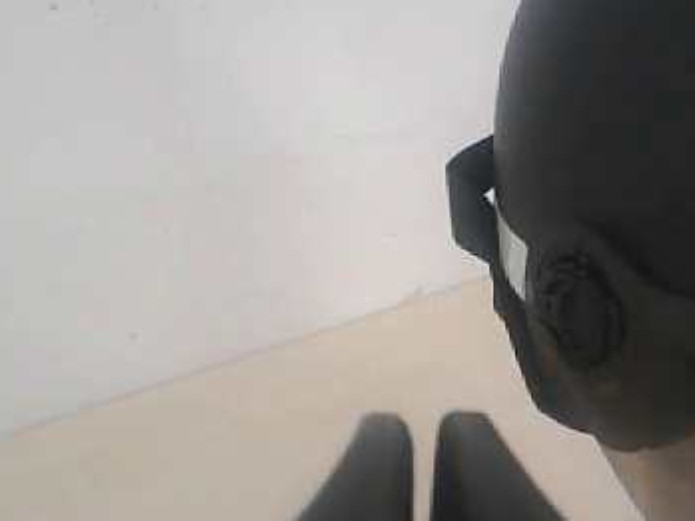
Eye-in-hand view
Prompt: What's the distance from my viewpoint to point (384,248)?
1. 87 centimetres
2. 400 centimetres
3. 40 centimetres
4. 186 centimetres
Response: 1

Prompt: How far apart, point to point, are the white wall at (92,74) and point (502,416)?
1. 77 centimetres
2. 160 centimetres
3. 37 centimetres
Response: 3

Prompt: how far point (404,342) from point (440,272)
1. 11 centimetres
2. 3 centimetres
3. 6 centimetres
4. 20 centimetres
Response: 1

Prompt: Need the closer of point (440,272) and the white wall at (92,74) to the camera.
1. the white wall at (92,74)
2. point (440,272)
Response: 1

